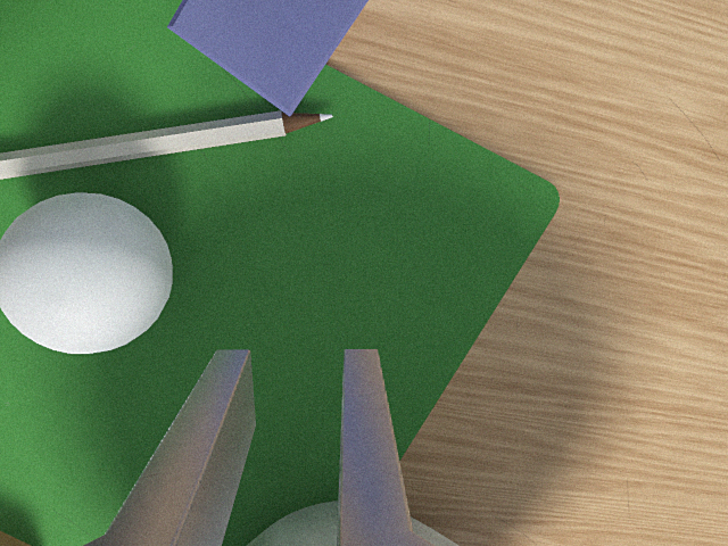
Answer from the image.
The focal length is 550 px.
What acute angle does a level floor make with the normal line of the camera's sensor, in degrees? 67
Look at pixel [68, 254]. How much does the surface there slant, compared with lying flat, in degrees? 37
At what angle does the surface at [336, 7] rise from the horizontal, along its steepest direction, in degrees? 0
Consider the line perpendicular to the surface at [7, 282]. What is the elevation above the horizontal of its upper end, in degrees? 54
